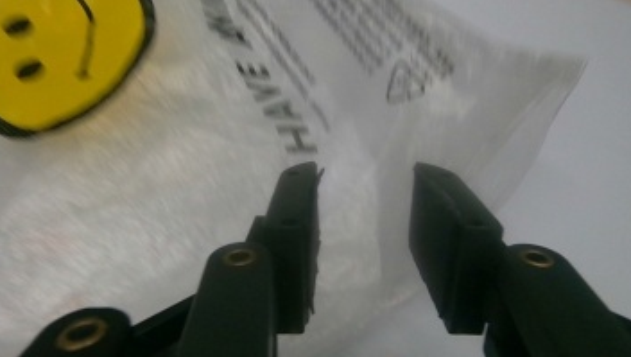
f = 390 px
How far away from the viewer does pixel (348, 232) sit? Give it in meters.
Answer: Estimated at 0.168 meters.
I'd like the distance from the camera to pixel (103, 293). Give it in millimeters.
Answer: Somewhere near 146 millimeters.
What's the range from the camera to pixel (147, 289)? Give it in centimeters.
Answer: Roughly 14.8 centimeters.
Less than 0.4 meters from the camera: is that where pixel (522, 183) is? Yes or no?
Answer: Yes.
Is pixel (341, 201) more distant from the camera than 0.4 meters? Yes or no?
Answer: No.
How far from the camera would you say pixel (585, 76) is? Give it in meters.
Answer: It's 0.234 meters away.
